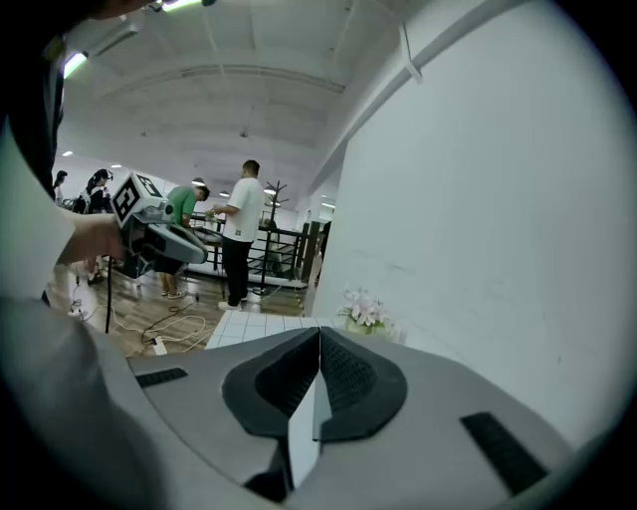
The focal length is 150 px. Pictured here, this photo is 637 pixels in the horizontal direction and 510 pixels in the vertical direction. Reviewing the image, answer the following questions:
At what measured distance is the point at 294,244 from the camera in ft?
9.49

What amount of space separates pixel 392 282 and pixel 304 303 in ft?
6.58

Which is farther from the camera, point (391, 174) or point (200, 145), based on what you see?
point (200, 145)

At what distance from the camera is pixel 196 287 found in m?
1.82

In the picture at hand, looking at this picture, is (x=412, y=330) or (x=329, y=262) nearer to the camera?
(x=412, y=330)

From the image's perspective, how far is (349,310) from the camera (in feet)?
1.58

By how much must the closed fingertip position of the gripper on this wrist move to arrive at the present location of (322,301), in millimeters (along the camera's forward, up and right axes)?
(1254, -395, 24)

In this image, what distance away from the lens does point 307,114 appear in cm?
243.0

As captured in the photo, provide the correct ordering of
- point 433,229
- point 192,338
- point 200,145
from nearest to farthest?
point 433,229 < point 192,338 < point 200,145

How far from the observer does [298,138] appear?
3325mm

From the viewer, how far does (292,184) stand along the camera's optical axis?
15.920 feet

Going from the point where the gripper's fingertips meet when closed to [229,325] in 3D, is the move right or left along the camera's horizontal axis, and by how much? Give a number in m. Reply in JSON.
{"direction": "left", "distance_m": 0.312}

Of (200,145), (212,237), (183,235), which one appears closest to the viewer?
(183,235)

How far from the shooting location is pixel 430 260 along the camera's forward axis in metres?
0.43

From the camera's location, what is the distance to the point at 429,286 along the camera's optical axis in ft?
1.36

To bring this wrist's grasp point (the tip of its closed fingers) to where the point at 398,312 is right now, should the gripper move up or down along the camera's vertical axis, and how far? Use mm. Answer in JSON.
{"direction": "down", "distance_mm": 172}

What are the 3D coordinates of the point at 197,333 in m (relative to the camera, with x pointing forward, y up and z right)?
(1.100, -0.771, -1.193)

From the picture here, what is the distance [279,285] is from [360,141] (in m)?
2.57

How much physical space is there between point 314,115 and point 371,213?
3.11 m

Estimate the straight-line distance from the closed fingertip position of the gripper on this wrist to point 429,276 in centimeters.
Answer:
47.8

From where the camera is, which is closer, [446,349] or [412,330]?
[446,349]

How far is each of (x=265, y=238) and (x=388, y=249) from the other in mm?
2323

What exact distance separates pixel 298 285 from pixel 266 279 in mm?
628

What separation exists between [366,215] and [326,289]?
2.438 ft

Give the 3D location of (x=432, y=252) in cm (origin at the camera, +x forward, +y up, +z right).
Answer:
(42.5, 0.3, 36.4)

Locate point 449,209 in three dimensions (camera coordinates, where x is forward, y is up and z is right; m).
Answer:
(0.375, 0.137, 0.402)

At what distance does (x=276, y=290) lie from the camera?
261.6 cm
